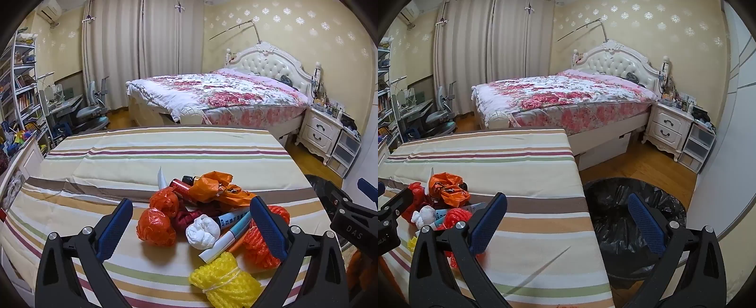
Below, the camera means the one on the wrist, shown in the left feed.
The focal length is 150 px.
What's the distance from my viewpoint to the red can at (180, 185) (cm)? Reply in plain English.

From the lens, the red can at (180, 185) is about 22.2 cm away.

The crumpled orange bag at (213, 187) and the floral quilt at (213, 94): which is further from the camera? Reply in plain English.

Comparing how far the crumpled orange bag at (213, 187) and the floral quilt at (213, 94) are from the camera, the farther is the floral quilt.

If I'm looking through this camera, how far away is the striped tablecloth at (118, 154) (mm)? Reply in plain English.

Seen from the camera, the striped tablecloth at (118, 154) lies at a depth of 328 mm.

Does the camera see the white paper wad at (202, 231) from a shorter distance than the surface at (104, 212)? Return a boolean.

true

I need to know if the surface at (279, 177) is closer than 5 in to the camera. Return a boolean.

false

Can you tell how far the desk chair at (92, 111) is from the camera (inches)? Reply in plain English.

From the viewpoint of this photo, the desk chair at (92, 111) is 65.6 in away.

